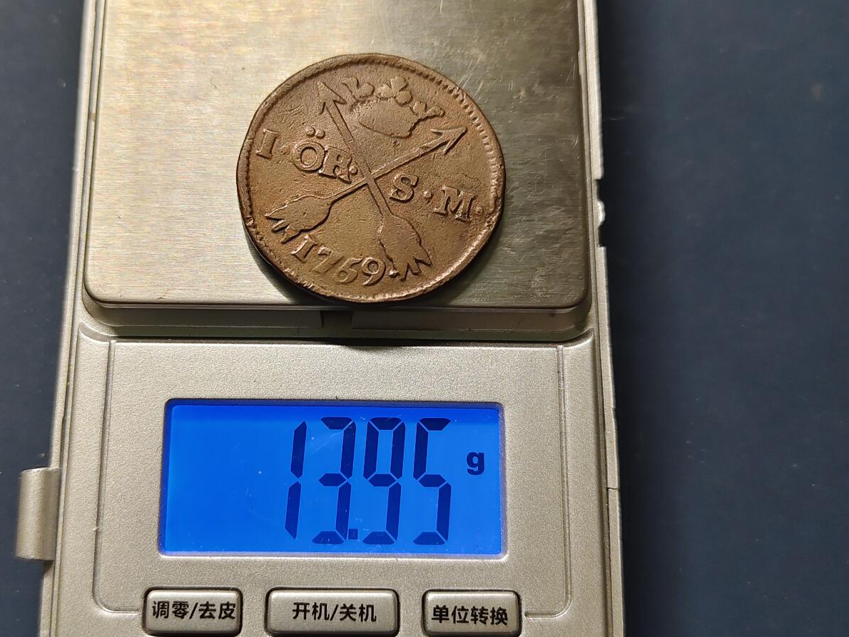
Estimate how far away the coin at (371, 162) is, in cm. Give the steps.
Endpoints: (236, 177), (504, 177)
True size ~ 3.1 cm
Size in pixels = 504 - 236 = 268 px
Focal length ~ 880 px
Depth = focal length * true size / size in pixels = 880 * 3.1 / 268 = 10.2 cm
